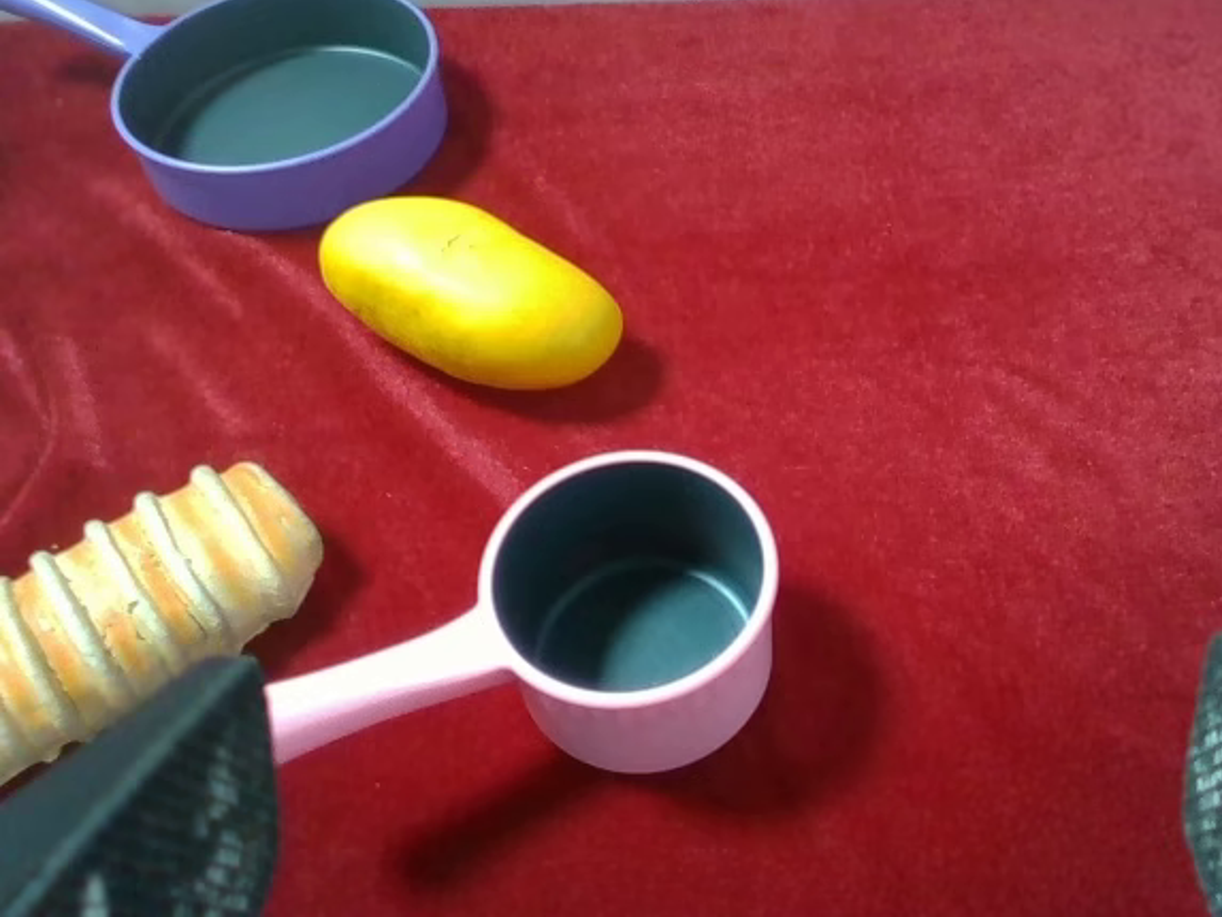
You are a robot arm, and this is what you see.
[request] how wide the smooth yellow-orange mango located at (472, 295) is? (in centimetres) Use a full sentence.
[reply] The true width of the smooth yellow-orange mango located at (472, 295) is 6.0 centimetres.
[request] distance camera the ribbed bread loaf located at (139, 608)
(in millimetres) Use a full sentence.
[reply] From the viewpoint of this photo, the ribbed bread loaf located at (139, 608) is 404 millimetres away.
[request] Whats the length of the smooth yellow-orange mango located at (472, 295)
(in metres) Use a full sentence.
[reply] The longest side of the smooth yellow-orange mango located at (472, 295) is approximately 0.114 metres.
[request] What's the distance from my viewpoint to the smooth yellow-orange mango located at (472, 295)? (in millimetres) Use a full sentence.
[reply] From where the picture was taken, the smooth yellow-orange mango located at (472, 295) is about 462 millimetres away.
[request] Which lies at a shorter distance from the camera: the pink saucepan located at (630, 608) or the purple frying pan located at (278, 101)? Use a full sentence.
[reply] Comparing the pink saucepan located at (630, 608) with the purple frying pan located at (278, 101), the nearer to the camera is the pink saucepan.
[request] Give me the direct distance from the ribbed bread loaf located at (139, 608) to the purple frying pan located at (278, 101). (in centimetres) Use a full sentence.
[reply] The actual distance between the ribbed bread loaf located at (139, 608) and the purple frying pan located at (278, 101) is close to 30.0 centimetres.
